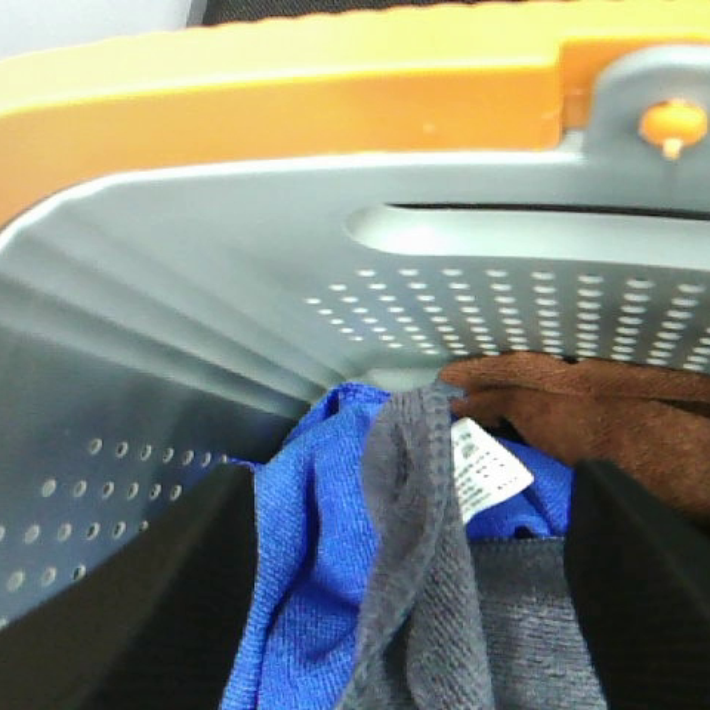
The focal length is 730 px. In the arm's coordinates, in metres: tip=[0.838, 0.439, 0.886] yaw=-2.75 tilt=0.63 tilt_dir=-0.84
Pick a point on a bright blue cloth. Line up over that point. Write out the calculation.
Bright blue cloth: pixel (309, 549)
Where the gripper would land: (433, 510)
Gap right in the picture ≈ -0.039 m
Gap up in the picture ≈ -0.011 m
Picture right, in the arm's axes = (cos(yaw), sin(yaw)) = (cos(-2.75), sin(-2.75)) = (-0.924, -0.382)
Picture up, in the arm's axes = (-sin(yaw), cos(yaw)) = (0.382, -0.924)
Move = gap right * picture right + gap up * picture up = -0.039 * (-0.924, -0.382) + (-0.011) * (0.382, -0.924) = (0.032, 0.025) m
New position = tip + move = (0.838, 0.439) + (0.032, 0.025) = (0.870, 0.464) m
Length of the move = sqrt(0.032^2 + 0.025^2) = 0.041 m
Lined up to begin with (within 0.02 m)? 0.041 >= 0.02, so no
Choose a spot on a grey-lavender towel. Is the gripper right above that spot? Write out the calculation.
Grey-lavender towel: pixel (426, 623)
Where the gripper would land: (433, 510)
Gap right in the picture ≈ -0.002 m
Gap up in the picture ≈ -0.022 m
Picture right, in the arm's axes = (cos(yaw), sin(yaw)) = (cos(-2.75), sin(-2.75)) = (-0.924, -0.382)
Picture up, in the arm's axes = (-sin(yaw), cos(yaw)) = (0.382, -0.924)
Move = gap right * picture right + gap up * picture up = -0.002 * (-0.924, -0.382) + (-0.022) * (0.382, -0.924) = (-0.007, 0.021) m
New position = tip + move = (0.838, 0.439) + (-0.007, 0.021) = (0.831, 0.460) m
Length of the move = sqrt((-0.007)^2 + 0.021^2) = 0.022 m
Lined up (within 0.02 m)? 0.022 >= 0.02, so no
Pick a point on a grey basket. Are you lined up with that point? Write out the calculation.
Grey basket: pixel (161, 296)
Where the gripper would land: (433, 510)
Gap right in the picture ≈ -0.062 m
Gap up in the picture ≈ 0.046 m
Picture right, in the arm's axes = (cos(yaw), sin(yaw)) = (cos(-2.75), sin(-2.75)) = (-0.924, -0.382)
Picture up, in the arm's axes = (-sin(yaw), cos(yaw)) = (0.382, -0.924)
Move = gap right * picture right + gap up * picture up = -0.062 * (-0.924, -0.382) + 0.046 * (0.382, -0.924) = (0.075, -0.019) m
New position = tip + move = (0.838, 0.439) + (0.075, -0.019) = (0.913, 0.420) m
Length of the move = sqrt(0.075^2 + (-0.019)^2) = 0.077 m
Lined up (within 0.02 m)? 0.077 >= 0.02, so no
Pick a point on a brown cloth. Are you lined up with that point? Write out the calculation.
Brown cloth: pixel (678, 445)
Where the gripper would land: (433, 510)
Gap right in the picture ≈ 0.056 m
Gap up in the picture ≈ 0.017 m
Picture right, in the arm's axes = (cos(yaw), sin(yaw)) = (cos(-2.75), sin(-2.75)) = (-0.924, -0.382)
Picture up, in the arm's axes = (-sin(yaw), cos(yaw)) = (0.382, -0.924)
Move = gap right * picture right + gap up * picture up = 0.056 * (-0.924, -0.382) + 0.017 * (0.382, -0.924) = (-0.045, -0.037) m
New position = tip + move = (0.838, 0.439) + (-0.045, -0.037) = (0.793, 0.402) m
Length of the move = sqrt((-0.045)^2 + (-0.037)^2) = 0.058 m
Lined up (within 0.02 m)? 0.058 >= 0.02, so no
